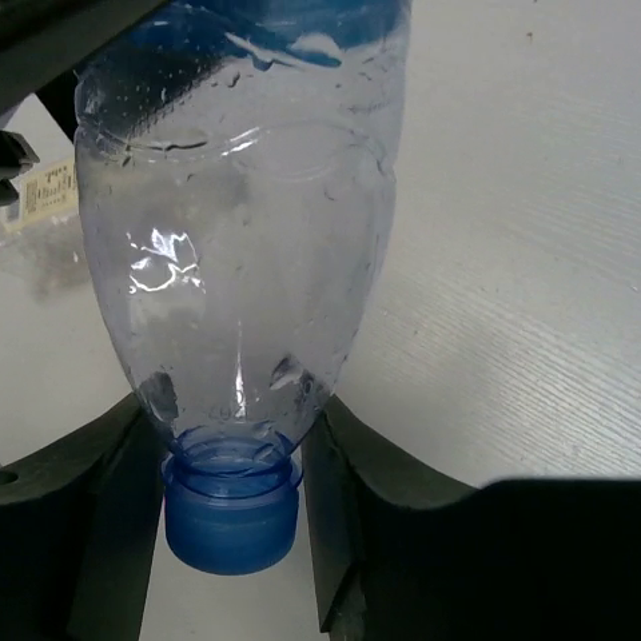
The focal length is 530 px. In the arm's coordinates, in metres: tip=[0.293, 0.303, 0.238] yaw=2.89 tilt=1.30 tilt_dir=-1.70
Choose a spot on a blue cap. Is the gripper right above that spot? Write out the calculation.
Blue cap: pixel (227, 524)
Spot straight below the gripper: (389, 471)
Error right in the image: about 0.012 m, after correcting for the viewing angle (in raw pixels, the point is left of the landing spot)
Error up in the image: about -0.037 m
Image right, in the arm's axes = (cos(yaw), sin(yaw)) = (cos(2.89), sin(2.89)) = (-0.969, 0.249)
Image up, in the arm's axes = (-sin(yaw), cos(yaw)) = (-0.249, -0.969)
Move = error right * image right + error up * image up = 0.012 * (-0.969, 0.249) + (-0.037) * (-0.249, -0.969) = (-0.002, 0.039) m
Target = tip + move = (0.293, 0.303) + (-0.002, 0.039) = (0.291, 0.342) m
Distance to move = sqrt((-0.002)^2 + 0.039^2) = 0.039 m
Lined up (within 0.02 m)? 0.039 >= 0.02, so no
